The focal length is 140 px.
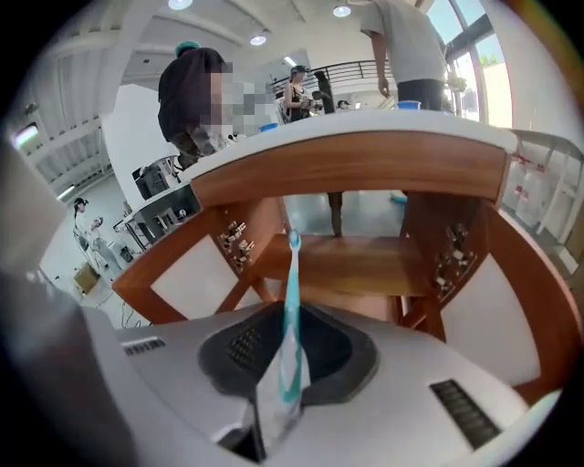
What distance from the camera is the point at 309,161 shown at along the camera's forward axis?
163mm

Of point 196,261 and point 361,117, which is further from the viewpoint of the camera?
point 196,261

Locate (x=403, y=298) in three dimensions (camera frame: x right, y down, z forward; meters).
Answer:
(0.453, 0.267, 0.445)

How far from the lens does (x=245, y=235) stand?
0.422m

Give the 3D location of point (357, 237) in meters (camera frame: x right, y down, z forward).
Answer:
(0.227, 0.013, 0.464)

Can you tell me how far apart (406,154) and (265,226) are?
0.481 m

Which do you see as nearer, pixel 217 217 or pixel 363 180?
pixel 363 180

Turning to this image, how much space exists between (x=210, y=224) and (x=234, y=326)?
0.299 m

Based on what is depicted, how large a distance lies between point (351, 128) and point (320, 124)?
0.036m

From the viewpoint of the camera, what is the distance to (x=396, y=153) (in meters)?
0.120

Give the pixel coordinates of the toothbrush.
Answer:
(293,274)

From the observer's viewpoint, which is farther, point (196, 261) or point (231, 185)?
point (196, 261)

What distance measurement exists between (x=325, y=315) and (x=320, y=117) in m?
0.201

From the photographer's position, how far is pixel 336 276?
1.190 ft

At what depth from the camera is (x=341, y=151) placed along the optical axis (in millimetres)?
143

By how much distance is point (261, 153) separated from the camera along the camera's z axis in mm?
178

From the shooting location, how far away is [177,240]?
0.228 metres

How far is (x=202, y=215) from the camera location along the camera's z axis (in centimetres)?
27.9
